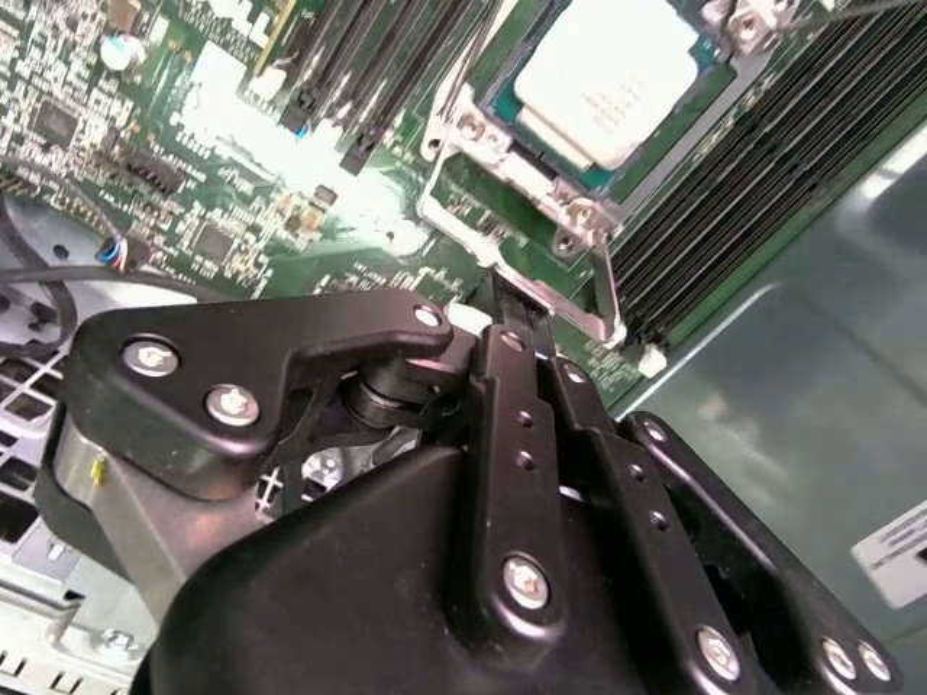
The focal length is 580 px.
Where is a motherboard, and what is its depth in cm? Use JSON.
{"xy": [613, 155], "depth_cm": 17.9}
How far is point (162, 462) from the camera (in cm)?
6.9
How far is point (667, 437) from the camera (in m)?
0.13
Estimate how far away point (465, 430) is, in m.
0.10
